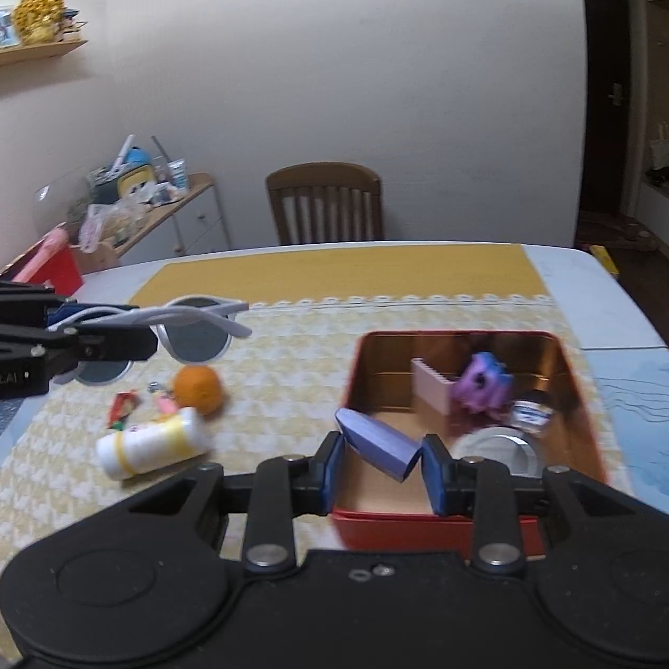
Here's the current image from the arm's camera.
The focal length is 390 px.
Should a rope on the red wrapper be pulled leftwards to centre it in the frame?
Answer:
No.
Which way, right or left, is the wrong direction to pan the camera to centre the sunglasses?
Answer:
Right.
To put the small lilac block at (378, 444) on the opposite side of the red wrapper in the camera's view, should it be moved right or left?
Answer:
Left.
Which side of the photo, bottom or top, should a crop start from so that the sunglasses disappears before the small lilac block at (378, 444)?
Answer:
Top.
